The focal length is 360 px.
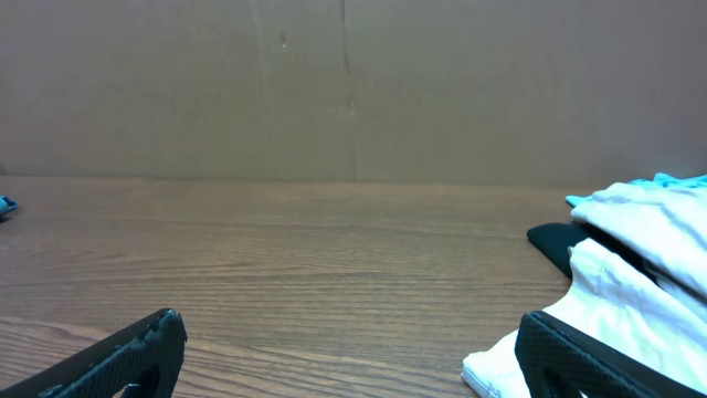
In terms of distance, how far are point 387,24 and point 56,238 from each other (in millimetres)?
581

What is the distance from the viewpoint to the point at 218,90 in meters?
0.616

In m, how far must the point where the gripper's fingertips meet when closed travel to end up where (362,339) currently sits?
0.247

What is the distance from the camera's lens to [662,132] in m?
0.519

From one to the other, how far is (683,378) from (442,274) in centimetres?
20.3

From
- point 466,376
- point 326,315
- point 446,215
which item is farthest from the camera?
point 446,215

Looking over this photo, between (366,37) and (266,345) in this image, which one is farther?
(366,37)

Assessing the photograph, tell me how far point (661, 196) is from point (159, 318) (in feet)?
1.800

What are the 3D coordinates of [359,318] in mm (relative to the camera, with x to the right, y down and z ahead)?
(9, 118, 347)

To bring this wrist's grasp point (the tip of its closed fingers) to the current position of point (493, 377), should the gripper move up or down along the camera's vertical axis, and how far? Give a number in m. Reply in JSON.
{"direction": "down", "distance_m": 0.097}

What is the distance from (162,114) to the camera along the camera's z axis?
0.658m

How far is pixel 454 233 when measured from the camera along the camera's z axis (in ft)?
1.546

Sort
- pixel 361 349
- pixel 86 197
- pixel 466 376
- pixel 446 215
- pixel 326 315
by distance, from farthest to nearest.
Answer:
pixel 86 197
pixel 446 215
pixel 326 315
pixel 361 349
pixel 466 376

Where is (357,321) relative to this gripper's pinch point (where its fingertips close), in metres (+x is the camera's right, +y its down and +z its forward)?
(0.007, 0.084, 0.250)

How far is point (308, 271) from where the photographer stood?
0.420 meters

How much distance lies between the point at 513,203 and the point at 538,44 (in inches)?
8.95

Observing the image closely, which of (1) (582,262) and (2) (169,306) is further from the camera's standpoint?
(2) (169,306)

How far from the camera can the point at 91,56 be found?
24.96 inches

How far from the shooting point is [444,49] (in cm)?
52.3

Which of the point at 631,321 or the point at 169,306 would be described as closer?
the point at 631,321

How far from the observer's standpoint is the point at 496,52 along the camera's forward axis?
51.3cm

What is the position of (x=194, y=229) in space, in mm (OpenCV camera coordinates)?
(-230, 47, 529)

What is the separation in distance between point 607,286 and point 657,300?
0.117 ft

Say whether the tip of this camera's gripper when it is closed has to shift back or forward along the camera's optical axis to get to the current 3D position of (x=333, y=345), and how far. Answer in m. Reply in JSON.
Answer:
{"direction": "forward", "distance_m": 0.225}

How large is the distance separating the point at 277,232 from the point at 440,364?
287mm

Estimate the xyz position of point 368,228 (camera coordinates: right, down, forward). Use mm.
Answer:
(25, 43, 500)

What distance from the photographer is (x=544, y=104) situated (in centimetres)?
53.1
